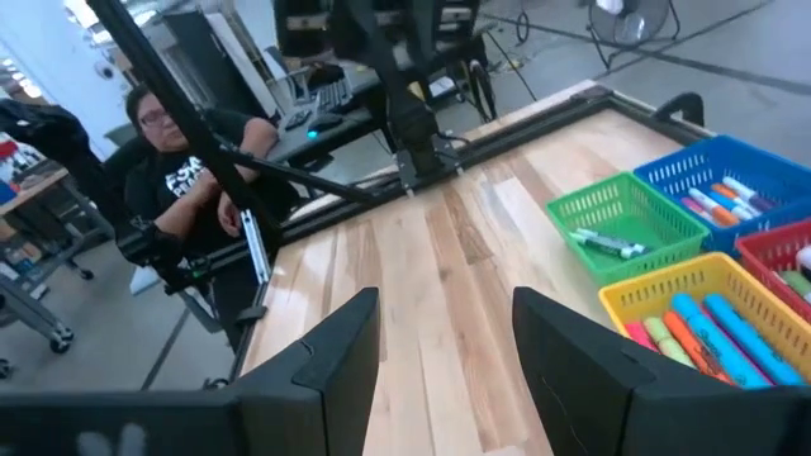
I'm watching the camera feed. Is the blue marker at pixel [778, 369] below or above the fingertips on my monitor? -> In the image, the blue marker at pixel [778, 369] is below the fingertips.
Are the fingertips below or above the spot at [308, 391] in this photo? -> The fingertips appear above the spot at [308, 391] in the photo.
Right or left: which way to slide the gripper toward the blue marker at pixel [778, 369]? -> Going by the photo, right.
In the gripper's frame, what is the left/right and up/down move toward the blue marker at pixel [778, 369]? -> Move 10.2 inches to the right and 5.6 inches down.
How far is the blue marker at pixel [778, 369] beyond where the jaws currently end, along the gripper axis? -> Something like 5.7 inches.
